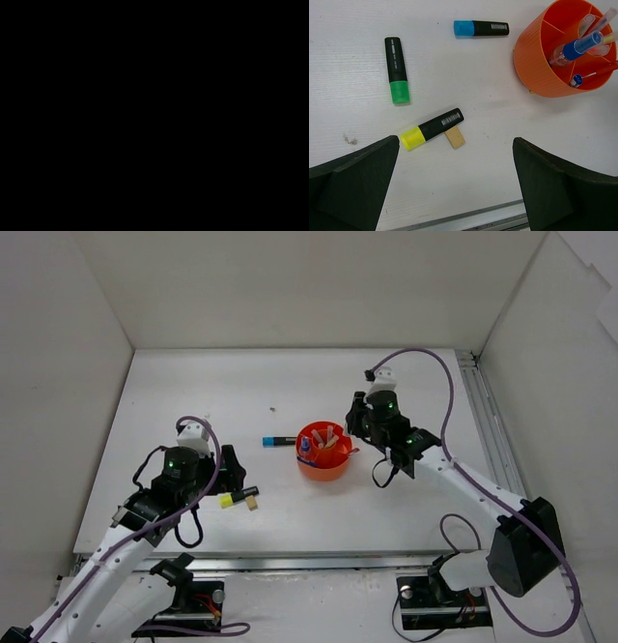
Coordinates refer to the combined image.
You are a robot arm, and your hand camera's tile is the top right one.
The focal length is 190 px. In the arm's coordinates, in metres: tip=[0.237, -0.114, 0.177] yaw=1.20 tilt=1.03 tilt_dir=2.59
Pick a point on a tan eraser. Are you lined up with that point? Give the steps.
Tan eraser: pixel (454, 137)
Going straight down, the gripper lands at: (429, 140)
Gap right in the image ≈ 0.041 m
Gap up in the image ≈ 0.006 m
Image right, in the arm's axes = (cos(yaw), sin(yaw)) = (cos(1.20), sin(1.20)) = (0.362, 0.932)
Image up, in the arm's axes = (-sin(yaw), cos(yaw)) = (-0.932, 0.362)
Move = gap right × image right + gap up × image up = 0.041 × (0.362, 0.932) + 0.006 × (-0.932, 0.362) = (0.009, 0.040) m
Target = tip + move = (0.237, -0.114) + (0.009, 0.040) = (0.246, -0.074) m
Distance to move = √(0.009² + 0.040²) = 0.041 m
Lined up (within 0.02 m)? 0.041 ≥ 0.02, so no
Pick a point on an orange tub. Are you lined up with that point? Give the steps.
Orange tub: pixel (533, 63)
Going straight down, the gripper lands at: (429, 140)
Gap right in the image ≈ 0.146 m
Gap up in the image ≈ 0.119 m
Image right, in the arm's axes = (cos(yaw), sin(yaw)) = (cos(1.20), sin(1.20)) = (0.362, 0.932)
Image up, in the arm's axes = (-sin(yaw), cos(yaw)) = (-0.932, 0.362)
Move = gap right × image right + gap up × image up = 0.146 × (0.362, 0.932) + 0.119 × (-0.932, 0.362) = (-0.058, 0.179) m
Target = tip + move = (0.237, -0.114) + (-0.058, 0.179) = (0.179, 0.065) m
Distance to move = √((-0.058)² + 0.179²) = 0.188 m
Lined up (within 0.02 m)? 0.188 ≥ 0.02, so no
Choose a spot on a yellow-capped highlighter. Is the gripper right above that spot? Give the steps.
Yellow-capped highlighter: pixel (432, 128)
Going straight down, the gripper lands at: (429, 140)
Gap right in the image ≈ 0.003 m
Gap up in the image ≈ 0.019 m
Image right, in the arm's axes = (cos(yaw), sin(yaw)) = (cos(1.20), sin(1.20)) = (0.362, 0.932)
Image up, in the arm's axes = (-sin(yaw), cos(yaw)) = (-0.932, 0.362)
Move = gap right × image right + gap up × image up = 0.003 × (0.362, 0.932) + 0.019 × (-0.932, 0.362) = (-0.017, 0.010) m
Target = tip + move = (0.237, -0.114) + (-0.017, 0.010) = (0.220, -0.104) m
Distance to move = √((-0.017)² + 0.010²) = 0.01972 m
Lined up (within 0.02 m)? 0.01972 < 0.02, so yes
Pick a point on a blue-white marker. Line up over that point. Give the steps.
Blue-white marker: pixel (579, 45)
Going straight down, the gripper lands at: (429, 140)
Gap right in the image ≈ 0.158 m
Gap up in the image ≈ 0.114 m
Image right, in the arm's axes = (cos(yaw), sin(yaw)) = (cos(1.20), sin(1.20)) = (0.362, 0.932)
Image up, in the arm's axes = (-sin(yaw), cos(yaw)) = (-0.932, 0.362)
Move = gap right × image right + gap up × image up = 0.158 × (0.362, 0.932) + 0.114 × (-0.932, 0.362) = (-0.049, 0.189) m
Target = tip + move = (0.237, -0.114) + (-0.049, 0.189) = (0.188, 0.075) m
Distance to move = √((-0.049)² + 0.189²) = 0.195 m
Lined up before the move (within 0.02 m)? 0.195 ≥ 0.02, so no
